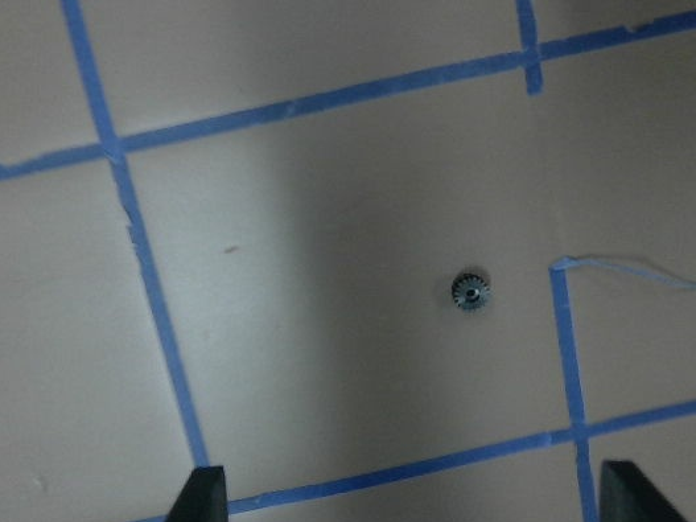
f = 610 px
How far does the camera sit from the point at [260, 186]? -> About 358 millimeters
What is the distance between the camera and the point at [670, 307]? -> About 378 millimeters
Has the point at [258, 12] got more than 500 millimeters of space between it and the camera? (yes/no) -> No
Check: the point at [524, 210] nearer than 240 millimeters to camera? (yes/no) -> No
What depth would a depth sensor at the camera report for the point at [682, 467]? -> About 403 millimeters
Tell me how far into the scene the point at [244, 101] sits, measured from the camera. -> About 347 millimeters
